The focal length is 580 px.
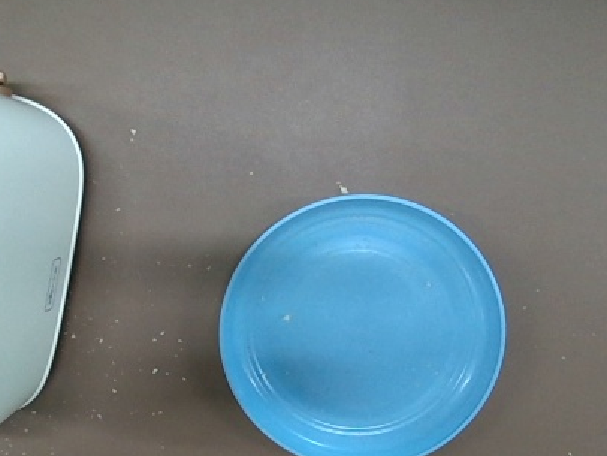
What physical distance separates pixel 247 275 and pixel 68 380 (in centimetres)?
16.5

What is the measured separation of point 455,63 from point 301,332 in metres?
0.22

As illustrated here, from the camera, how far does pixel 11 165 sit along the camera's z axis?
0.991 ft

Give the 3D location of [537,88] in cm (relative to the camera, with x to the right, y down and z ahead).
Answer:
(16.0, -9.5, 42.1)

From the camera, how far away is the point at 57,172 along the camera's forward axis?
0.36 m

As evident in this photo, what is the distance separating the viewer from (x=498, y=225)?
0.43 m

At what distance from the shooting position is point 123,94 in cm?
40.9

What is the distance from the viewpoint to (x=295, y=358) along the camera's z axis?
42.2 centimetres

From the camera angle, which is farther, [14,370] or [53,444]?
[53,444]

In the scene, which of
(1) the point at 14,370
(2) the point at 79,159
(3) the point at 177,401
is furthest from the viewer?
(3) the point at 177,401

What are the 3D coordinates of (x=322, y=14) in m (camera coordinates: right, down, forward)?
(0.012, -0.146, 0.411)

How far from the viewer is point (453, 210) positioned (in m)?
0.43

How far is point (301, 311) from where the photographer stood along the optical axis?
1.379 ft

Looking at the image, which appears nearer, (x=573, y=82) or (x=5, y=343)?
(x=5, y=343)

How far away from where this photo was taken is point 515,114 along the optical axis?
1.384 ft

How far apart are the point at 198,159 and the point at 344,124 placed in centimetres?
10.6

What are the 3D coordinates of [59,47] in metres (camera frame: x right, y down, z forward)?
(-0.173, -0.127, 0.404)

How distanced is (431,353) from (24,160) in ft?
0.99

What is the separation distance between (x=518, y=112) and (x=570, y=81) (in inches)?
1.58

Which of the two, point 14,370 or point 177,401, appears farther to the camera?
point 177,401

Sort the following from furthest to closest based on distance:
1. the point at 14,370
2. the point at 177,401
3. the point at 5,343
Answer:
the point at 177,401 > the point at 14,370 > the point at 5,343

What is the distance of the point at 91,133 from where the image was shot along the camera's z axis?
41.0cm

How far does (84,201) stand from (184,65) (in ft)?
0.40
